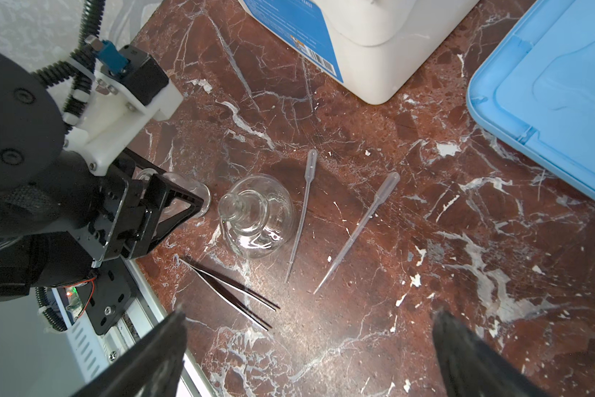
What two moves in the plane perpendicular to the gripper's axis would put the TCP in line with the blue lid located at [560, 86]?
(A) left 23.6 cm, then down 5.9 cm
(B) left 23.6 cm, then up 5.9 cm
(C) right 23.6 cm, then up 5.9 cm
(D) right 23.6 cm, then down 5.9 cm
C

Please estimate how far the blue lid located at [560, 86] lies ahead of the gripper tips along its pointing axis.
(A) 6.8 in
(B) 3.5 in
A

